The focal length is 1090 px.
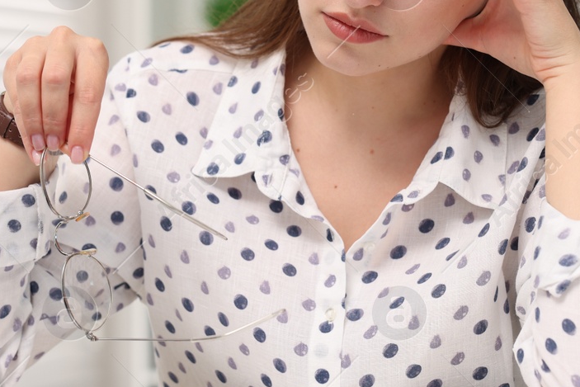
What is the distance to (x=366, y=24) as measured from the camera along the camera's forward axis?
3.58 ft

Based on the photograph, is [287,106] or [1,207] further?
[287,106]

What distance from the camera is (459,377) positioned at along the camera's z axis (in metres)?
1.18

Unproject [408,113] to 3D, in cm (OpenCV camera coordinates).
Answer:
(14, -10, 132)

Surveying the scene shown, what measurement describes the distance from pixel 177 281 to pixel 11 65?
0.39 m

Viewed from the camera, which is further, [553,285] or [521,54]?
[521,54]

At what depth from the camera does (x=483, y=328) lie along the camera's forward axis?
1.18 meters

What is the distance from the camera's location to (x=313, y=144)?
1289 millimetres

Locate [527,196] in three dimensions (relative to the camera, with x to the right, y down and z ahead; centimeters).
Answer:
(26, 0, 121)

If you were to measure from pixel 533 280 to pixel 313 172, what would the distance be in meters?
0.33

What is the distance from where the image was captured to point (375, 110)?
1305 millimetres

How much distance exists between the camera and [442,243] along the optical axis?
121 cm

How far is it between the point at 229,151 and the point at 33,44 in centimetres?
35

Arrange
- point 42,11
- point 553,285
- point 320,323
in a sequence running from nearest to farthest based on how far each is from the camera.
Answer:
point 553,285
point 320,323
point 42,11

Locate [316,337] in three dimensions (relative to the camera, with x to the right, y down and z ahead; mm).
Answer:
(28, 152, 1167)

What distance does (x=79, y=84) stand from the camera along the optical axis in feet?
2.94

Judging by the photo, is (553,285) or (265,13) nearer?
(553,285)

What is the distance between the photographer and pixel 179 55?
1.33m

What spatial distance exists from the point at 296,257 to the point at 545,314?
0.99ft

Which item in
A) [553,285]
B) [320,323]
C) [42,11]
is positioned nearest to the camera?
[553,285]

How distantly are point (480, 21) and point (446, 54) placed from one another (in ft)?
0.43

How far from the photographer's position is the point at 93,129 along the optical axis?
0.91 metres

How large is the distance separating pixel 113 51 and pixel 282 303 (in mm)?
1812
